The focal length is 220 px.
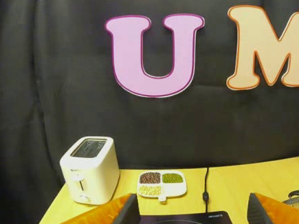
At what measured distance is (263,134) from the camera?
681 millimetres

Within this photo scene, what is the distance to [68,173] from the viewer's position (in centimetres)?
51.0

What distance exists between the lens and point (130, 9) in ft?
1.972

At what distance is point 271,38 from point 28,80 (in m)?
0.797

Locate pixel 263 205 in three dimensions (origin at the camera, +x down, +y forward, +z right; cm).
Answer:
(7.0, 11.6, 7.0)

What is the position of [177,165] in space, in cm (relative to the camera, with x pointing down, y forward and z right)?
(20.8, 72.9, 9.1)

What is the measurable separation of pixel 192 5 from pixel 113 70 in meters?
0.328

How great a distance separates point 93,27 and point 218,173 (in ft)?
2.214

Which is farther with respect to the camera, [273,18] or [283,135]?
[283,135]

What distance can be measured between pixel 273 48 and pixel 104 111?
587 millimetres

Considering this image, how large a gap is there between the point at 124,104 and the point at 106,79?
4.09 inches

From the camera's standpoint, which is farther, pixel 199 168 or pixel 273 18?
pixel 199 168

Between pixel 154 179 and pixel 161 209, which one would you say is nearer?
pixel 161 209

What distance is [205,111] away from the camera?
0.671 metres

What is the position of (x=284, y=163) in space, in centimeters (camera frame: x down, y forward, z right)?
(23.1, 68.7, 49.3)

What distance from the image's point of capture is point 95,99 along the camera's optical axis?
69.0 cm

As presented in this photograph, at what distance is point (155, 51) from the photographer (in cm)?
63.1

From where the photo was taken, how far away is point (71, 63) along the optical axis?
2.177 ft

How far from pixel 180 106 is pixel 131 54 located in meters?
0.234

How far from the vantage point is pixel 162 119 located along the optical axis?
69.1cm

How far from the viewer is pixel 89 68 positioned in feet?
2.182
